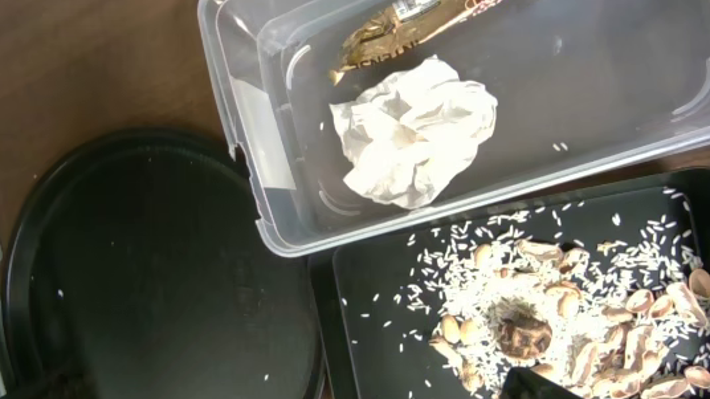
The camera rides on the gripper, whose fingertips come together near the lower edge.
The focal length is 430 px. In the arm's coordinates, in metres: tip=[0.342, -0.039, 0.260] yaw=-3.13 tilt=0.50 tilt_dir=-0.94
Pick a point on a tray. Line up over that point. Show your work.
Tray: pixel (378, 371)
Where the gripper would land: (394, 263)
Offset right in the image ~ -0.012 m
Offset up in the image ~ -0.091 m
Image right, in the arm's axes = (cos(yaw), sin(yaw)) = (cos(-3.13), sin(-3.13)) = (-1.000, -0.012)
Image up, in the arm's axes = (-sin(yaw), cos(yaw)) = (0.012, -1.000)
Move = offset right * image right + offset up * image up = -0.012 * (-1.000, -0.012) + (-0.091) * (0.012, -1.000) = (0.011, 0.091) m
Goal = tip + move = (0.342, -0.039) + (0.011, 0.091) = (0.353, 0.052) m
Distance to move = sqrt(0.011**2 + 0.091**2) = 0.092 m
Lined up to begin with (within 0.02 m)? 0.092 >= 0.02, so no
